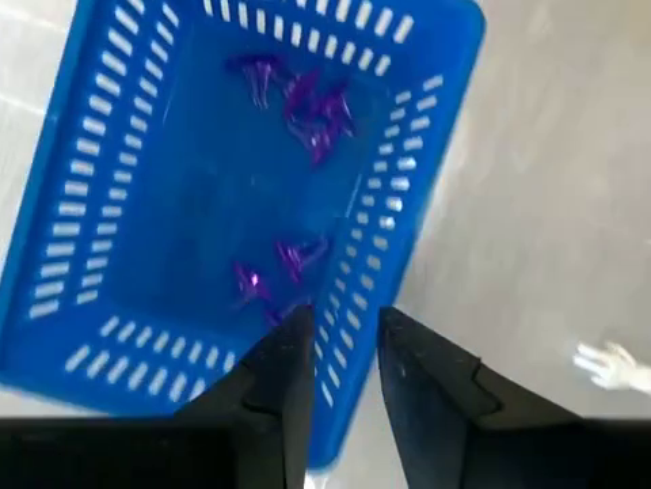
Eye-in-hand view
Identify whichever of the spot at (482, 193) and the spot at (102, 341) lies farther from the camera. the spot at (482, 193)
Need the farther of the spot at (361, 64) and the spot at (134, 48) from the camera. the spot at (361, 64)
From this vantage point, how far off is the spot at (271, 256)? 18.7 cm
